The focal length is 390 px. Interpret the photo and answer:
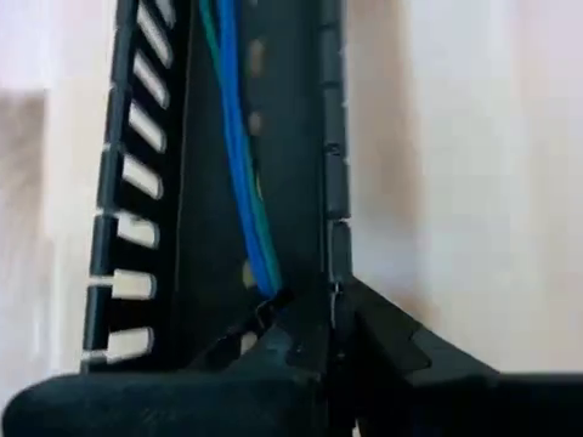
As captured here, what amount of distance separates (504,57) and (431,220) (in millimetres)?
81

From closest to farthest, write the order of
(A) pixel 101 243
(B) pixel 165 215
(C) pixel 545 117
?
(A) pixel 101 243 < (B) pixel 165 215 < (C) pixel 545 117

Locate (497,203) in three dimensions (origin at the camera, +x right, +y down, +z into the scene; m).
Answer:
(0.084, -0.006, 0.157)

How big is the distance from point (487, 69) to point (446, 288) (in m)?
0.10

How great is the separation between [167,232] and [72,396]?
0.10 meters

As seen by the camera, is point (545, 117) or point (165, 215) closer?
point (165, 215)

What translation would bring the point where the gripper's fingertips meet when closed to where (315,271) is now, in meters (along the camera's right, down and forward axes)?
(-0.005, -0.002, 0.021)

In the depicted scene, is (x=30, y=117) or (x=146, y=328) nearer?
(x=146, y=328)

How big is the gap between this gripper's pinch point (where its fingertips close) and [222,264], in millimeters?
44

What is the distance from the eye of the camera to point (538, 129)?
164 millimetres

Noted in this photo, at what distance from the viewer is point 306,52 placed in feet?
0.48

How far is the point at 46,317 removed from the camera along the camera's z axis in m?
0.14

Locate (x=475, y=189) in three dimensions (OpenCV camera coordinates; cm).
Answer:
(7.5, -1.2, 15.8)

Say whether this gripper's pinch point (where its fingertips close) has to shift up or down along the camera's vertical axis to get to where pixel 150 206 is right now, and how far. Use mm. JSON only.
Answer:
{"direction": "up", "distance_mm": 23}

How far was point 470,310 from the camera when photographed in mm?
150

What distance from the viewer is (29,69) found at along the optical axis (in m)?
0.15

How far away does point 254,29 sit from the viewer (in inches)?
5.95

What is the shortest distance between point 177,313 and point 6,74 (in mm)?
113

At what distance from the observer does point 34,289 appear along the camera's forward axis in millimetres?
139

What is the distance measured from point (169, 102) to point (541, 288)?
0.16 meters

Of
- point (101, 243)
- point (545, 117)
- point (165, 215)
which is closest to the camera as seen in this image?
point (101, 243)

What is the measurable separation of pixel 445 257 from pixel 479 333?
0.03 meters

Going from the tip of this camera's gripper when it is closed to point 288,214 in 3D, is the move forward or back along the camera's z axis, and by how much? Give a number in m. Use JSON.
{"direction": "forward", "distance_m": 0.027}

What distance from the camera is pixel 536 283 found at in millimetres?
153

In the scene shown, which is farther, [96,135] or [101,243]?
[96,135]

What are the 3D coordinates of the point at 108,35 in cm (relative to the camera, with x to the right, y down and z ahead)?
(-7.2, -7.2, 15.6)

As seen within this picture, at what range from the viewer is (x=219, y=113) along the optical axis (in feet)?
0.48
